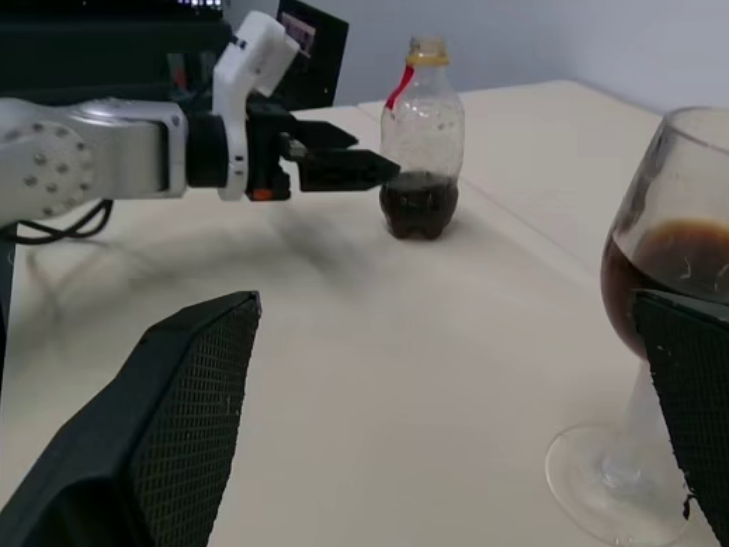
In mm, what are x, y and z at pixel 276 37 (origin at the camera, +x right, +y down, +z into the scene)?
(-57, -152, 353)

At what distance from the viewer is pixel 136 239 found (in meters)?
0.45

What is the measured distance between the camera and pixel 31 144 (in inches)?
12.29

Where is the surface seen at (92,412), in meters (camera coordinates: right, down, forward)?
(-0.031, 0.016, 0.064)

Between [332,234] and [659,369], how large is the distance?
389mm

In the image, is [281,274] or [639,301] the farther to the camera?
[281,274]

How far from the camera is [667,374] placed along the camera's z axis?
0.09 meters

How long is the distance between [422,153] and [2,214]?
0.930ft

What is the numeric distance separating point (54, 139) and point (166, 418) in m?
0.31

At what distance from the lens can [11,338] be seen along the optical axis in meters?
0.35

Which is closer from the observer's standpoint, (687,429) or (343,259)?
(687,429)

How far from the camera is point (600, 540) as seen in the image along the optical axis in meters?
0.26

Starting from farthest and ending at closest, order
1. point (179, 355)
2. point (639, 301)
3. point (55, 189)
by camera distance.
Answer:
point (55, 189), point (639, 301), point (179, 355)

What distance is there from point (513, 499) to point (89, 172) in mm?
303

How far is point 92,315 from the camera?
14.70 inches

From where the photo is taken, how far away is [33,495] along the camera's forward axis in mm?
57

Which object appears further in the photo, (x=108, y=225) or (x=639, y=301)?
(x=108, y=225)

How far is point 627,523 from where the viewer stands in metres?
0.26

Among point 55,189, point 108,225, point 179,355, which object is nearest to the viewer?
point 179,355

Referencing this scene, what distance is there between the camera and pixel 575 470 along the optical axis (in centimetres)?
28.2

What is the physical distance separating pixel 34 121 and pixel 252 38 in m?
0.14

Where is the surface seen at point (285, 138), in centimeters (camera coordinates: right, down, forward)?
(-5.4, -9.3, 38.3)

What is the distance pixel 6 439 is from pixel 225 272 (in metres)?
0.17
